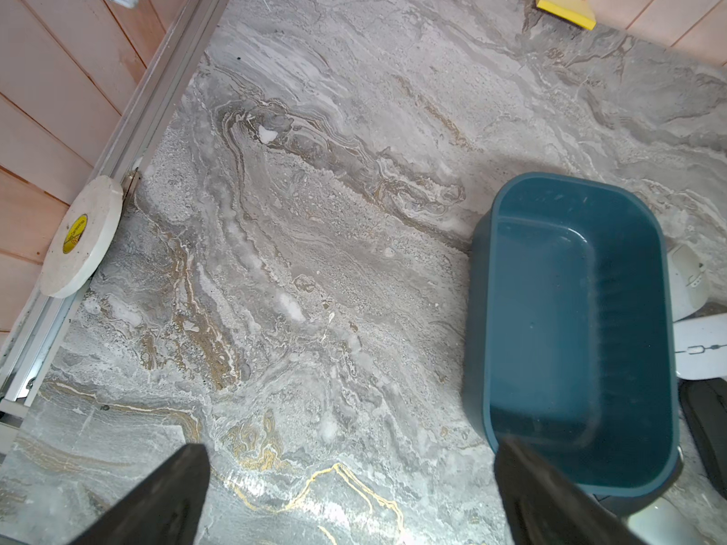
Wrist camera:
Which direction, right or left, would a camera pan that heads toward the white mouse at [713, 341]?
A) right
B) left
A) right
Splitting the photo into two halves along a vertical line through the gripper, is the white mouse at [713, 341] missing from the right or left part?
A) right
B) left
B) left
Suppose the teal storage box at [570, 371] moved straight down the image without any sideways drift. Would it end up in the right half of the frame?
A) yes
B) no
A) yes
